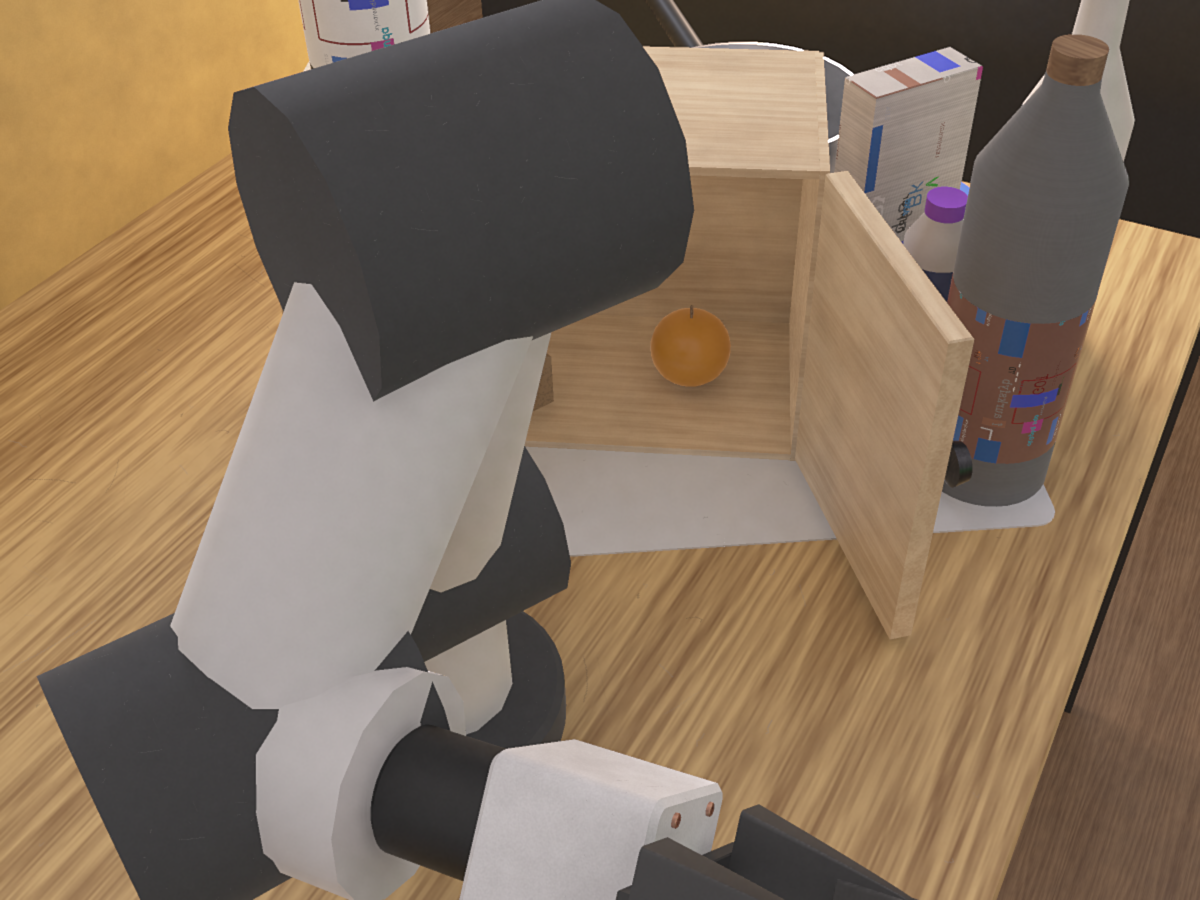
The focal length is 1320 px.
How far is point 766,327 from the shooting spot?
1044 mm

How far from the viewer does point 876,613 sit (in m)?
0.83

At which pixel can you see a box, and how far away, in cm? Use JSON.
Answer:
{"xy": [908, 131], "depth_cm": 100.5}

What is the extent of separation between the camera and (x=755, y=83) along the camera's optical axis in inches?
34.03

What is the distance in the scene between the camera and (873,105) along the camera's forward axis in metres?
0.97

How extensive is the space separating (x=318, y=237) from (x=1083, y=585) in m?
0.61

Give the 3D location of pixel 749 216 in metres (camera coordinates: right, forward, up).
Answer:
(0.112, 0.985, 0.175)

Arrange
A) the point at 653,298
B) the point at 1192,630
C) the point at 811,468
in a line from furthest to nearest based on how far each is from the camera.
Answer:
the point at 1192,630 > the point at 653,298 > the point at 811,468

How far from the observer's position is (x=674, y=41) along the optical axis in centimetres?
119.0

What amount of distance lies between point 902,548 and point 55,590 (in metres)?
0.54

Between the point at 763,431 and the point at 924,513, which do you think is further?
the point at 763,431

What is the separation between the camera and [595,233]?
425 mm

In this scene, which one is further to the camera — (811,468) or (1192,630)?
(1192,630)

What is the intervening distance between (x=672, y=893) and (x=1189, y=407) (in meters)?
2.24

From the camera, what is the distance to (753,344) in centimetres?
102.8

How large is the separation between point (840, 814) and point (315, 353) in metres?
0.44

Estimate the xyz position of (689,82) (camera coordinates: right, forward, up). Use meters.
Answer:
(0.059, 0.867, 0.242)

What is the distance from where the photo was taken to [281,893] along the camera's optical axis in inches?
27.48
